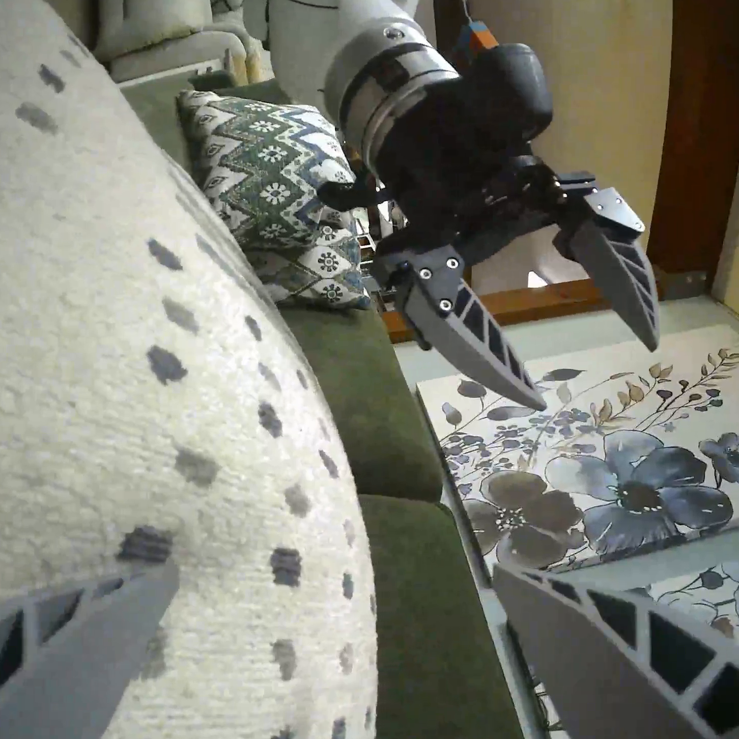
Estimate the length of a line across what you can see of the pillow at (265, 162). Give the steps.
True size ≈ 32.4 cm
Endpoints: (264, 249), (267, 103)
Size in pixels = √((267 − 264)² + (249 − 103)²) = 146 px
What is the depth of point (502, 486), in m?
1.323
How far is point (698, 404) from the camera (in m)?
1.403
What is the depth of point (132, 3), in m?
1.693
